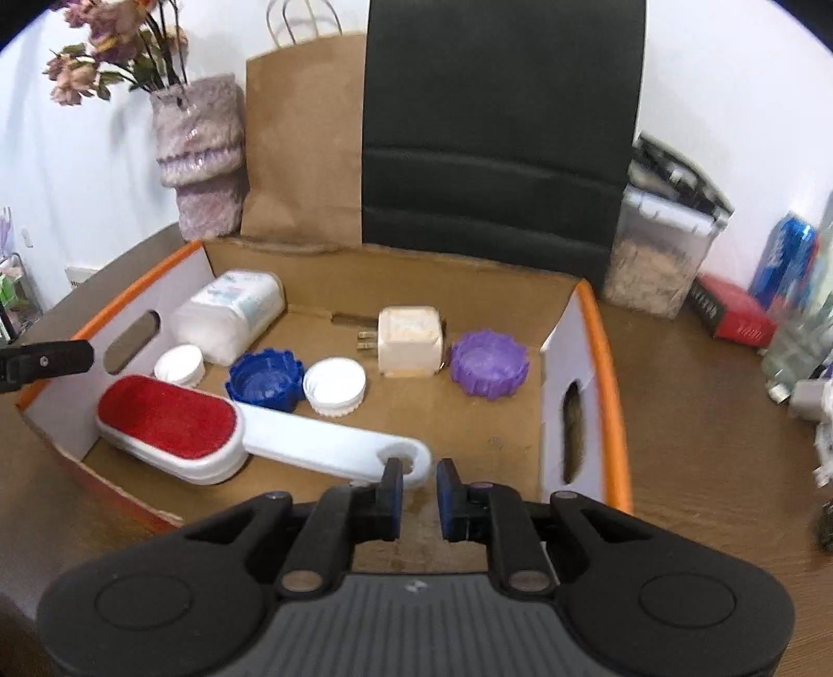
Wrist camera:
Input: Tell me how wide the cream plug adapter is.
Output: Around 5 cm across.
Input: For this image, determine the depth of the red-and-white lint brush.
Output: Somewhere near 20 cm.
Input: Using depth, how far is the cotton swab tub at (228,317) from the red-and-white lint brush at (166,422)?
Output: Best guess: 10 cm.
Input: More than 3.3 cm wide: is that true of the purple cap at (489,370)? Yes or no?
Output: yes
Input: depth of the cardboard box
Output: The cardboard box sits about 18 cm away.
Input: How far off is the purple cap at (489,370) from whoever took this picture?
Output: Around 25 cm.
Input: Report the depth value at the red packet.
Output: It's about 31 cm away.
